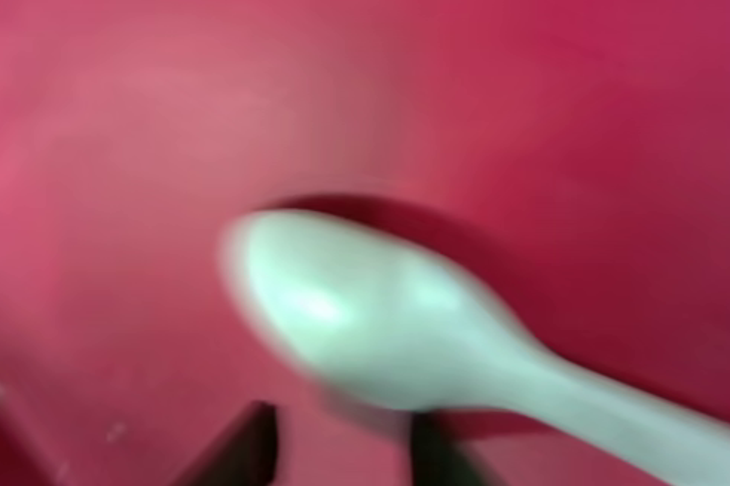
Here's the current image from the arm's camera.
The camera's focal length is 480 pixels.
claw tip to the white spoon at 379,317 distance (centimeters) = 3
